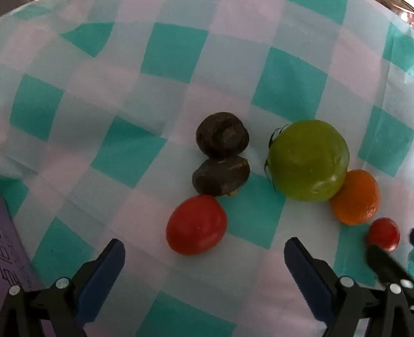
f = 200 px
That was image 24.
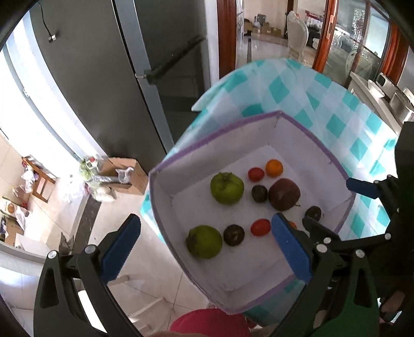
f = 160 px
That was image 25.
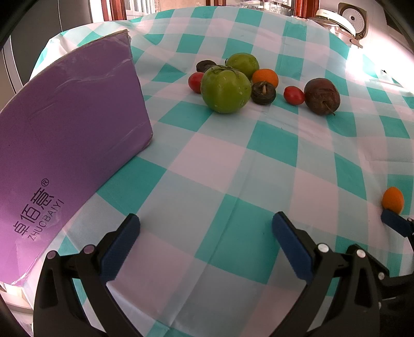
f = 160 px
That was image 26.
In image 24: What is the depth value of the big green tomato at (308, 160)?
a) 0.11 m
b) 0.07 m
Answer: a) 0.11 m
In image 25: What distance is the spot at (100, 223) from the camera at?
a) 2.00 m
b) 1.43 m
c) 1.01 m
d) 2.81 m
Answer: c) 1.01 m
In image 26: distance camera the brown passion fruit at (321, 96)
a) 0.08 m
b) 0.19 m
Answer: b) 0.19 m
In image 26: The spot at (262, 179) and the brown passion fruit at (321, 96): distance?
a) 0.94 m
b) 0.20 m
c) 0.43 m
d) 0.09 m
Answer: b) 0.20 m
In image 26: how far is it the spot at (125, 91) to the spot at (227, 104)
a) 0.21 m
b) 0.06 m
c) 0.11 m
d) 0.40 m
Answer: c) 0.11 m
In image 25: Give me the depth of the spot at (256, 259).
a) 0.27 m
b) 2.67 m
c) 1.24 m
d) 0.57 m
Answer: a) 0.27 m
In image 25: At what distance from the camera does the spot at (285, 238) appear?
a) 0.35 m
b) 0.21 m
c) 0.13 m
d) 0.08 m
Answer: d) 0.08 m
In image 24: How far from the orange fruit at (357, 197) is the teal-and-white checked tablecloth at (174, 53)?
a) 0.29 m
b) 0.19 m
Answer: b) 0.19 m
